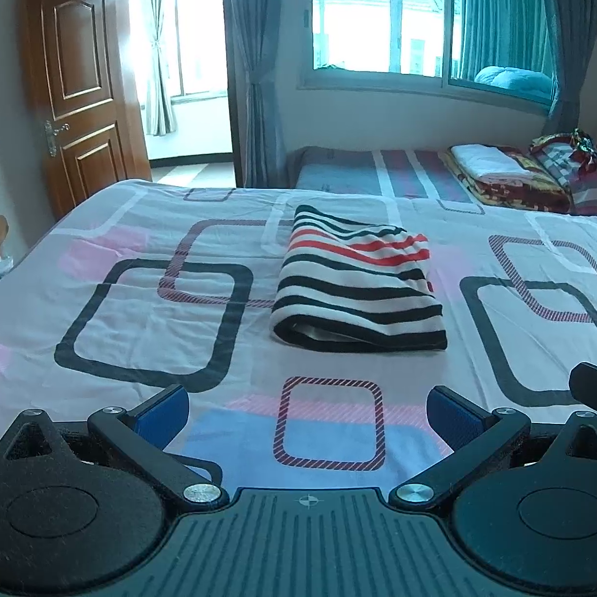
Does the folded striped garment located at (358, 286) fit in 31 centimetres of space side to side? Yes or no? Yes
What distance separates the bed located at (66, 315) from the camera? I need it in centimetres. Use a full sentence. The bed located at (66, 315) is at a depth of 44.0 centimetres.
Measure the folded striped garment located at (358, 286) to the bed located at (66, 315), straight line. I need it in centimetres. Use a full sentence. As the crow flies, the folded striped garment located at (358, 286) to the bed located at (66, 315) is 41.1 centimetres.
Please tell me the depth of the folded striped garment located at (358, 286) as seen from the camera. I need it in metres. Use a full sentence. Along the camera's viewing axis, the folded striped garment located at (358, 286) is 0.453 metres out.
